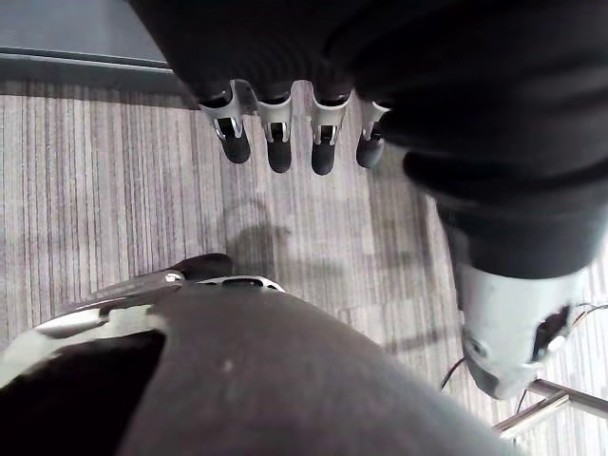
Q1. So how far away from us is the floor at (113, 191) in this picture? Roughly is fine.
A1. 55 cm

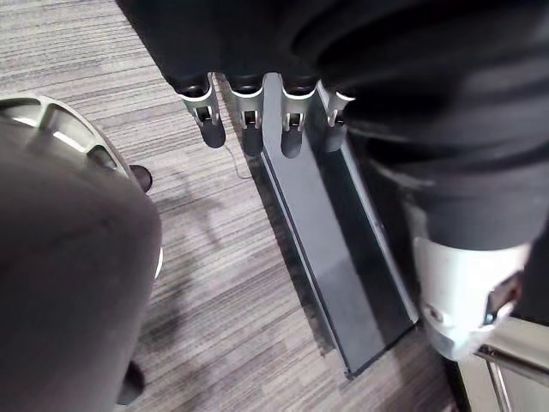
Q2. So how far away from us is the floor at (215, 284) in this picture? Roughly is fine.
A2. 59 cm

